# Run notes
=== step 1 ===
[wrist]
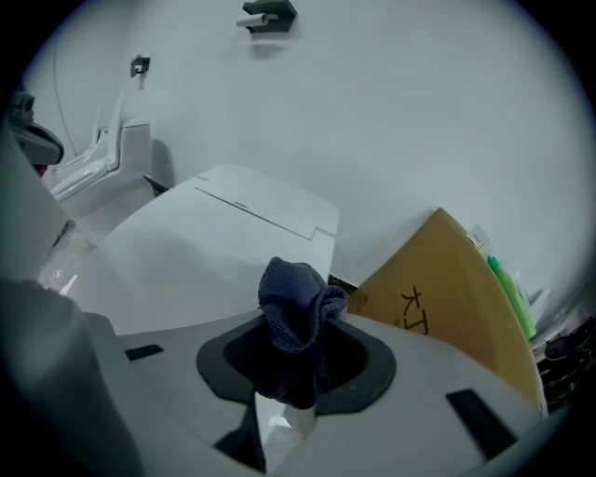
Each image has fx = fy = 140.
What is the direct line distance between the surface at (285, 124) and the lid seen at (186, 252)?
As the crow flies, the surface at (285, 124) to the lid seen at (186, 252) is 496 millimeters.
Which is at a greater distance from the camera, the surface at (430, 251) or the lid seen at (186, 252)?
Of the surface at (430, 251) and the lid seen at (186, 252), the more distant from the viewpoint is the surface at (430, 251).
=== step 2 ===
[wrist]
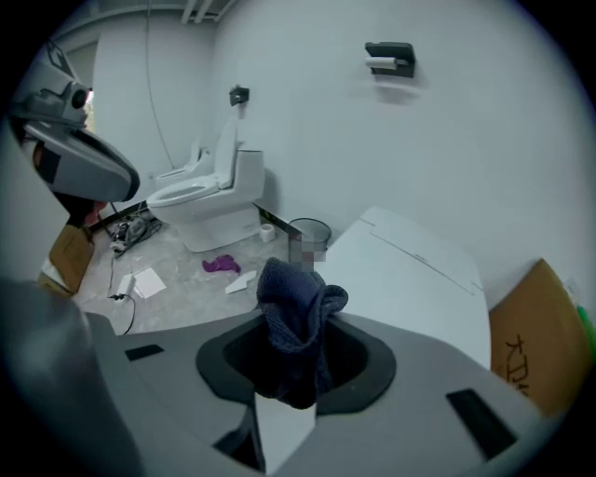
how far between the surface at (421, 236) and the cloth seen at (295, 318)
The estimated distance from the cloth seen at (295, 318) to the surface at (421, 236) is 431 millimeters.
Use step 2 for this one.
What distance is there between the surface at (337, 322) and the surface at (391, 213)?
The estimated distance from the surface at (391, 213) to the surface at (337, 322) is 458 millimeters.
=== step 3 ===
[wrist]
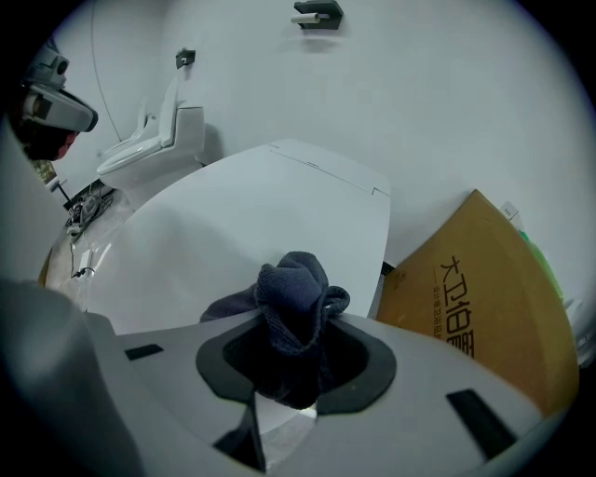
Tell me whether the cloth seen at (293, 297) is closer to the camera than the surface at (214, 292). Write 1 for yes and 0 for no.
1
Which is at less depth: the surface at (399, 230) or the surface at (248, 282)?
From the camera's viewpoint, the closer of the surface at (399, 230) and the surface at (248, 282) is the surface at (248, 282).
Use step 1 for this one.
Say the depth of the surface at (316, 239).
The surface at (316, 239) appears at a camera distance of 282 millimeters.
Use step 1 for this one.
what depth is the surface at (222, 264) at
The photo places the surface at (222, 264) at a depth of 188 millimeters.
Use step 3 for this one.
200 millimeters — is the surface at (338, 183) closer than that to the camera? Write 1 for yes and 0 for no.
0
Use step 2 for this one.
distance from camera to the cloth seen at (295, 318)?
The range from the camera to the cloth seen at (295, 318) is 85 millimeters.
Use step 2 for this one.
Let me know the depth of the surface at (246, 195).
Looking through the camera, the surface at (246, 195) is about 825 millimeters away.
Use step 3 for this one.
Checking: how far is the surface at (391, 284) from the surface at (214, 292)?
distance from the surface at (391, 284) to the surface at (214, 292) is roughly 790 millimeters
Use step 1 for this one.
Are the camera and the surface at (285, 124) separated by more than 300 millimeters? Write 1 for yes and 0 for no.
1
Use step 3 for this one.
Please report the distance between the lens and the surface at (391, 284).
The surface at (391, 284) sits 643 millimeters from the camera.
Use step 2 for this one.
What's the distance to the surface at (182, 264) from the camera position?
The z-distance from the camera to the surface at (182, 264) is 759 millimeters.
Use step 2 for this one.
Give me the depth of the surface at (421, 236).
By my estimate, the surface at (421, 236) is 329 millimeters from the camera.
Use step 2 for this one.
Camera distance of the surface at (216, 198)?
The surface at (216, 198) has a depth from the camera of 715 millimeters.
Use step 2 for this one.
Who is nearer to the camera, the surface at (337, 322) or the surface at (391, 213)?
Comparing how far the surface at (337, 322) and the surface at (391, 213) are from the camera, the nearer is the surface at (337, 322).
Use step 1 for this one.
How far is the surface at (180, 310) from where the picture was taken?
The camera sees the surface at (180, 310) at a depth of 128 millimeters.
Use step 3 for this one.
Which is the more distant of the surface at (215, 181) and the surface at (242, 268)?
Between the surface at (215, 181) and the surface at (242, 268), the object deeper in the scene is the surface at (215, 181).
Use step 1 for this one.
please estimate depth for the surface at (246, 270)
The distance from the camera to the surface at (246, 270) comes out to 194 millimeters.
